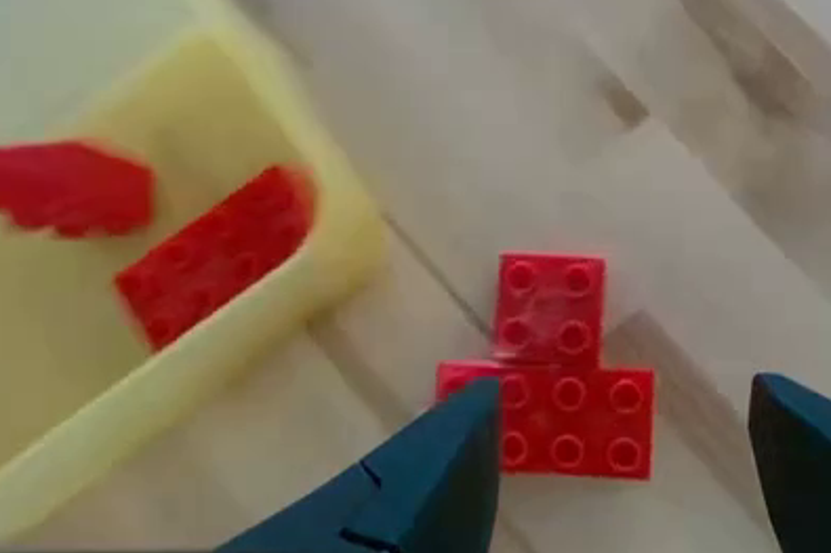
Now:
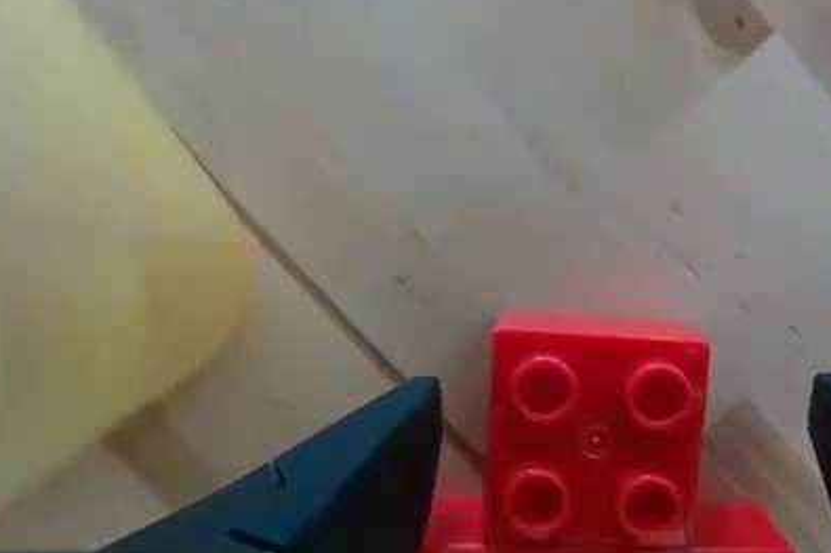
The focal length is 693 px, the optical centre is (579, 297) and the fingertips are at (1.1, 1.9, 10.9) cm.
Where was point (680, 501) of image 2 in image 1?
[588, 333]
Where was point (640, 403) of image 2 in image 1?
[569, 284]
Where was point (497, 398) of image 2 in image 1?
[499, 286]
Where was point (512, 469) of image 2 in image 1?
[503, 319]
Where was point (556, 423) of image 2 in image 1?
[527, 294]
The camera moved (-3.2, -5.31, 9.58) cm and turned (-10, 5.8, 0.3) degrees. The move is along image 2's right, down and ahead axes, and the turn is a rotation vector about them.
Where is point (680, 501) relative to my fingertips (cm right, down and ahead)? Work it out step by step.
In image 1: (588, 333)
Lens distortion: small
Corrected for the turn = (588, 333) rotated by (10, -5.8, -0.3) degrees = (517, 212)
Shift in y = 212 − 501 = -289 px
Pixels from centre = 212 − 297 = -85 px
Depth = (focal length × move down − pixels from centre × move ahead) ÷ shift = (693 × (-5.31) − (-85) × 9.58) ÷ (-289) = (-3679.83 − (-814.3)) ÷ (-289) = -2865.53 ÷ (-289) = 9.9 cm
Right of the camera = (x − centre x) × depth ÷ focal length = (680 − 579) × 9.9 ÷ 693 = 1.4 cm
Down from the camera = (y − centre y) × depth ÷ focal length = (501 − 297) × 9.9 ÷ 693 = 2.9 cm
From the fingertips = (right, down, depth) − fingertips = (1.4, 2.9, 9.9) − (1.1, 1.9, 10.9) = (0.3, 1.0, -1.0) cm
Would the fingertips close on that exact spot? yes
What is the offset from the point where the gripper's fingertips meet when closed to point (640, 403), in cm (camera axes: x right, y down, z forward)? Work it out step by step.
In image 1: (569, 284)
Lens distortion: small
Corrected for the turn = (569, 284) rotated by (10, -5.8, -0.3) degrees = (497, 161)
Shift in y = 161 − 403 = -242 px
Pixels from centre = 161 − 297 = -136 px
Depth = (focal length × move down − pixels from centre × move ahead) ÷ shift = (693 × (-5.31) − (-136) × 9.58) ÷ (-242) = (-3679.83 − (-1302.88)) ÷ (-242) = -2376.95 ÷ (-242) = 9.8 cm
Right of the camera = (x − centre x) × depth ÷ focal length = (640 − 579) × 9.8 ÷ 693 = 0.9 cm
Down from the camera = (y − centre y) × depth ÷ focal length = (403 − 297) × 9.8 ÷ 693 = 1.5 cm
From the fingertips = (right, down, depth) − fingertips = (0.9, 1.5, 9.8) − (1.1, 1.9, 10.9) = (-0.2, -0.4, -1.1) cm
Would the fingertips close on that exact spot? yes
